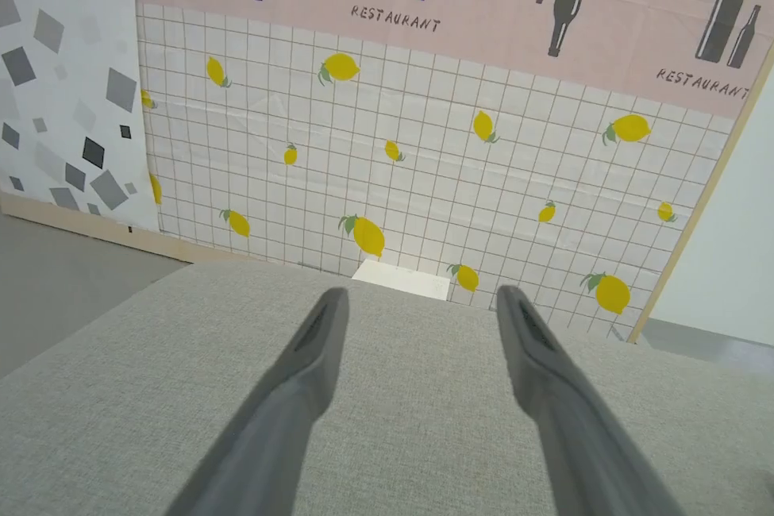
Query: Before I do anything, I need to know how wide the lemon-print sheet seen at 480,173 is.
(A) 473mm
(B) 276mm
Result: (A)
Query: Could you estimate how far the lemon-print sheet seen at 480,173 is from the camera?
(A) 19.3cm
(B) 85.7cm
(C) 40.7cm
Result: (B)
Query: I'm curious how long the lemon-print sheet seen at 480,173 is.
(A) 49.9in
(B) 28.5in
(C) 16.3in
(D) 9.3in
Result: (A)
